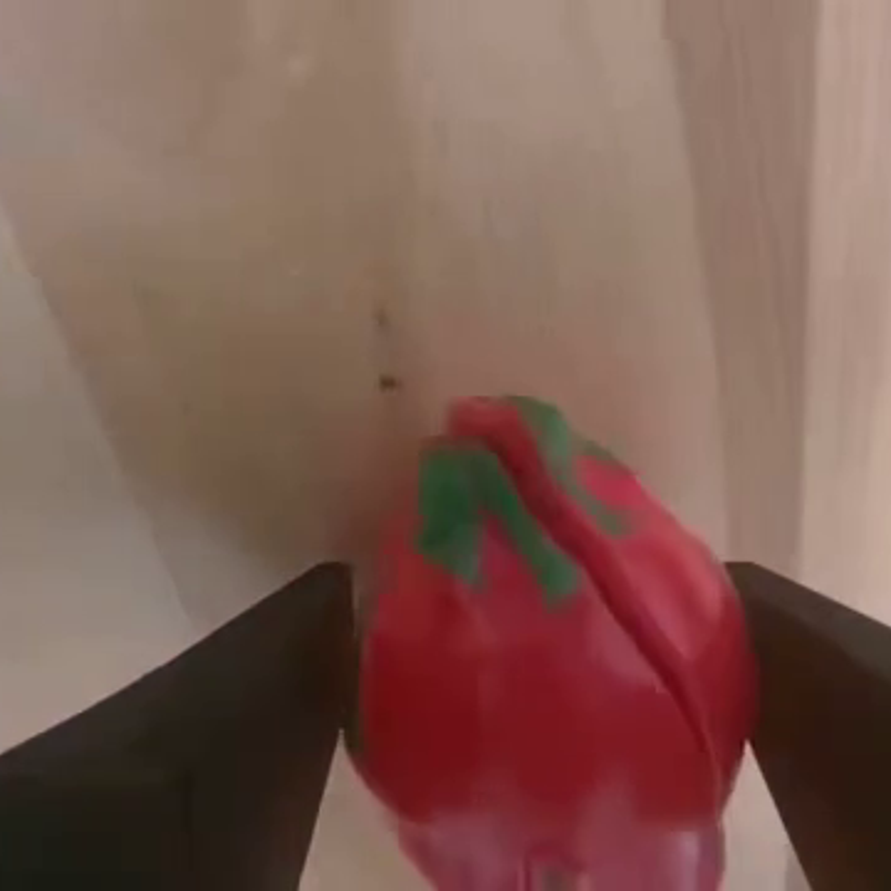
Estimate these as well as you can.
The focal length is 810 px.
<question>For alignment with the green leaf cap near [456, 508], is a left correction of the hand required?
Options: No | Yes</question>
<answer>Yes</answer>
